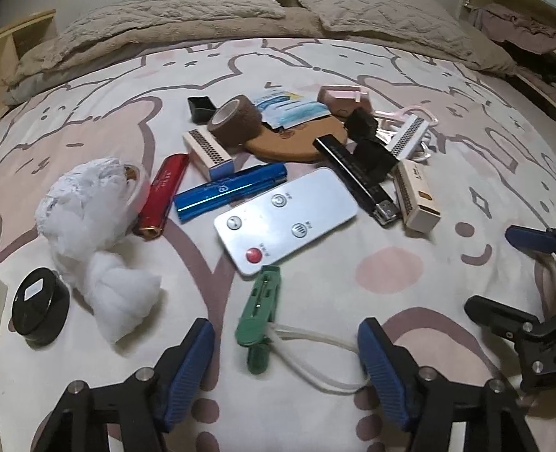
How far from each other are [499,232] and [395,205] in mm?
110

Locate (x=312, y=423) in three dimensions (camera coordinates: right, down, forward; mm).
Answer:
(15, 85, 87)

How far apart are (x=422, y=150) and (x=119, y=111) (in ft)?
1.222

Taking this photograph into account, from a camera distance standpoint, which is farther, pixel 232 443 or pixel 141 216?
pixel 141 216

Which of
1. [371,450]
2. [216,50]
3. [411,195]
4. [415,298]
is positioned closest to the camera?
[371,450]

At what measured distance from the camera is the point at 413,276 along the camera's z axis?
134mm

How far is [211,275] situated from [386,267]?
10.0cm

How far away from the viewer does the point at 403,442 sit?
0.076 metres

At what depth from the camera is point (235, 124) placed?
19.3cm

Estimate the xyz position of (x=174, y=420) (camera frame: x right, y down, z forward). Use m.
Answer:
(-0.032, 0.056, 0.056)

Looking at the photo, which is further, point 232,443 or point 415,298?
point 415,298

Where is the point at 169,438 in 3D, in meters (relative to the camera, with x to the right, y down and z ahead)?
(-0.051, 0.094, 0.079)

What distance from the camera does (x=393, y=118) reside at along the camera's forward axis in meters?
0.224

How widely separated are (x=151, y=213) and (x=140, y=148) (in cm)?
11.0

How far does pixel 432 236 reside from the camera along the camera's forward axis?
154 mm

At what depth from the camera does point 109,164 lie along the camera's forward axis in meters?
0.164

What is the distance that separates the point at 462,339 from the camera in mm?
107

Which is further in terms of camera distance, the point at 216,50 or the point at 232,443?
the point at 216,50

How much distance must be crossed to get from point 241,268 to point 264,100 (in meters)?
0.193

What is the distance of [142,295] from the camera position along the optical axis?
10.8 cm

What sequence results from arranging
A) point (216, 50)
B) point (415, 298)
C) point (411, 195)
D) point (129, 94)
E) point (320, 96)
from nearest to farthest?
point (415, 298) < point (411, 195) < point (320, 96) < point (129, 94) < point (216, 50)

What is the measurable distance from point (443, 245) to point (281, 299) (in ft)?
0.382

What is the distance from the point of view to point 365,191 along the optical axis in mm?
162
